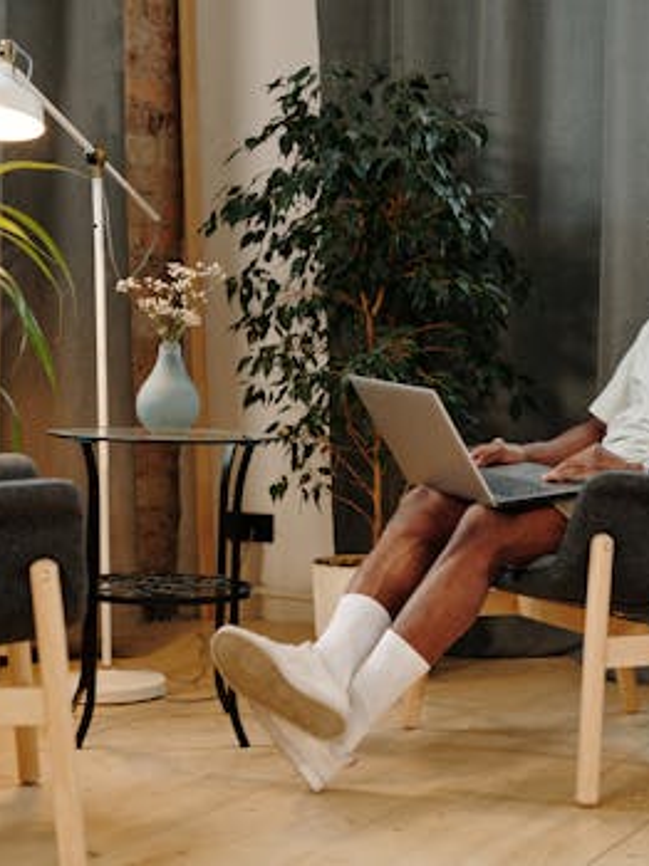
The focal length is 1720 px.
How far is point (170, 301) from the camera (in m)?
3.40
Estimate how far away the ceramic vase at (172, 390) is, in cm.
339.3
